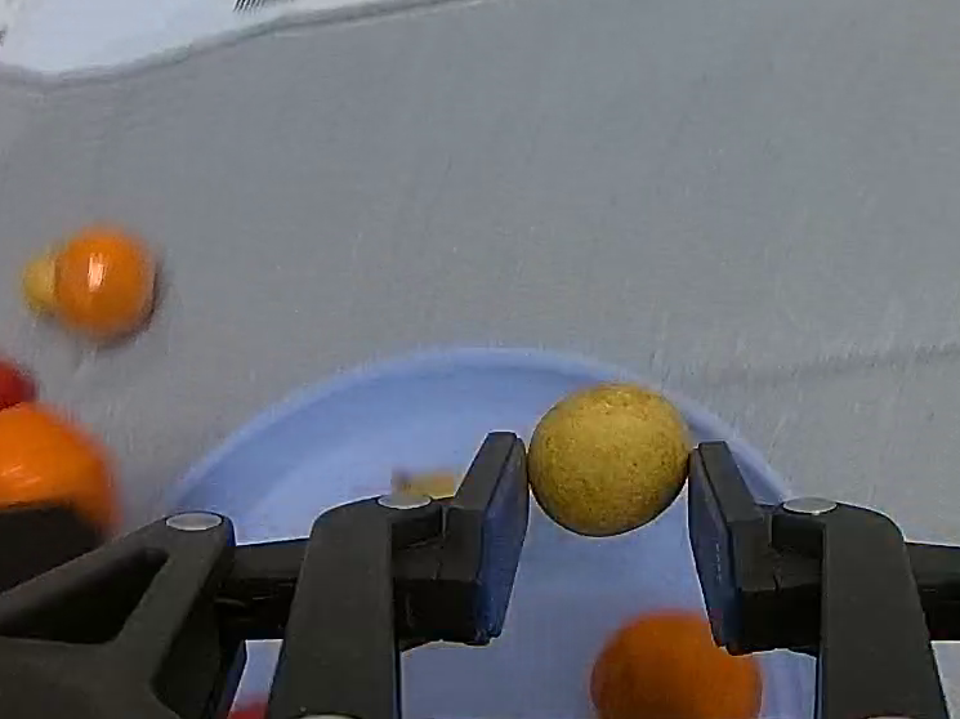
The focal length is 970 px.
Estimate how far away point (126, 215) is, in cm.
36.2
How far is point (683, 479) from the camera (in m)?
0.14
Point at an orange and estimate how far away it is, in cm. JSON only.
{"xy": [657, 670], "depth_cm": 19.0}
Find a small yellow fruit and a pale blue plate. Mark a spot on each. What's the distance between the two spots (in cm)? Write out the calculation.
Small yellow fruit: at (607, 455), depth ~ 13.7 cm
Pale blue plate: at (335, 443), depth ~ 26.3 cm
Difference in the image plane ~ 8.3 cm
Depth difference = 26.3 - 13.7 = 12.6 cm
Straight-line distance = sqrt(difference in the image plane**2 + depth difference**2) = sqrt(8.3**2 + 12.6**2) = 15.1 cm
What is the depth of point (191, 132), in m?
0.39
